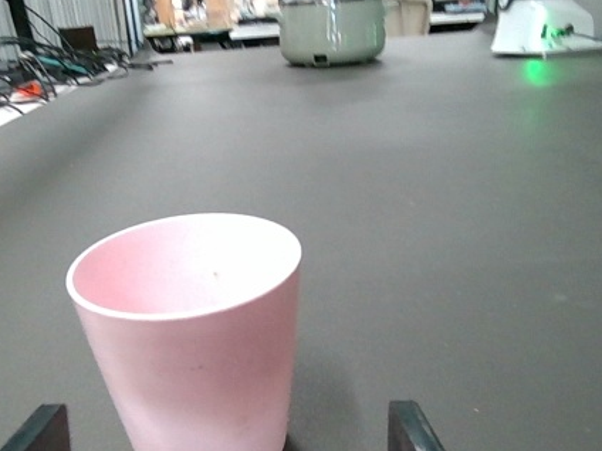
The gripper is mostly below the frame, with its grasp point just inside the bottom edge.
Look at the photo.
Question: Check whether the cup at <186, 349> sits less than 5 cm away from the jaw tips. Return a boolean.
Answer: true

